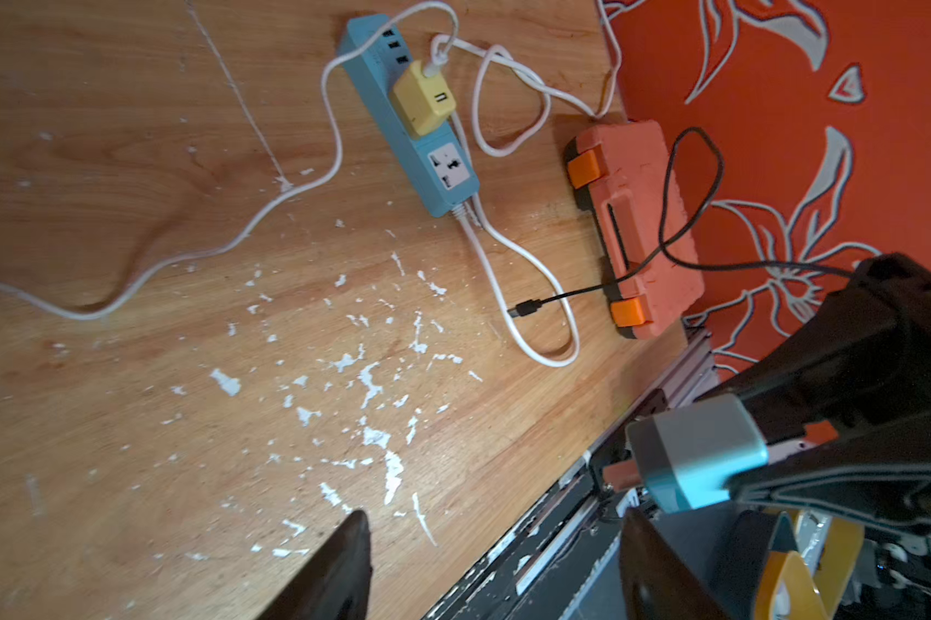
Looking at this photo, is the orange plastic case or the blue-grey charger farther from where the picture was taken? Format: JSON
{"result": "orange plastic case"}
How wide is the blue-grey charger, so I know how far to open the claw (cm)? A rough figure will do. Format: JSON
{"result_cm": 5}
